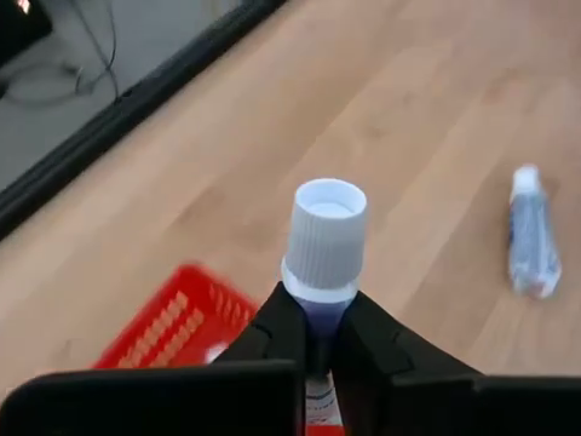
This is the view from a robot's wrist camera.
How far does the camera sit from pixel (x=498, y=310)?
approximately 26 cm

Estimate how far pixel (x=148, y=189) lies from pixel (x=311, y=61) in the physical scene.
approximately 22 cm

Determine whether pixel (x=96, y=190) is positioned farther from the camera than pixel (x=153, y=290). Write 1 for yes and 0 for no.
1

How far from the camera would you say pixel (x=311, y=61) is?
approximately 42 cm

